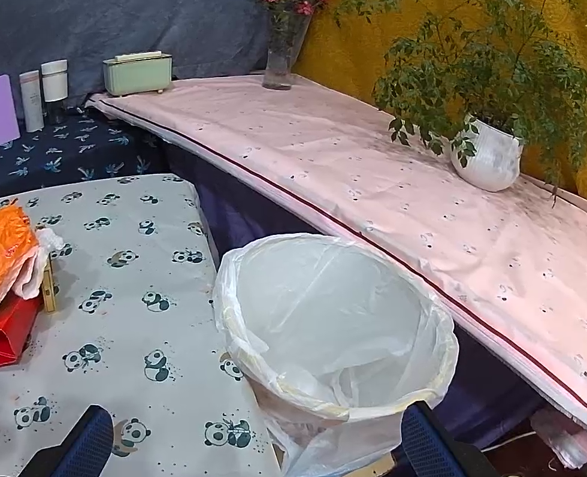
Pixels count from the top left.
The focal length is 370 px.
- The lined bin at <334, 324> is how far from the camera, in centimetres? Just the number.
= 51.6
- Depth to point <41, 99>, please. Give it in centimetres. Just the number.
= 88.0
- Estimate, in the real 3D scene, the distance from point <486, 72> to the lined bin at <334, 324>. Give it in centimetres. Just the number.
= 55.1
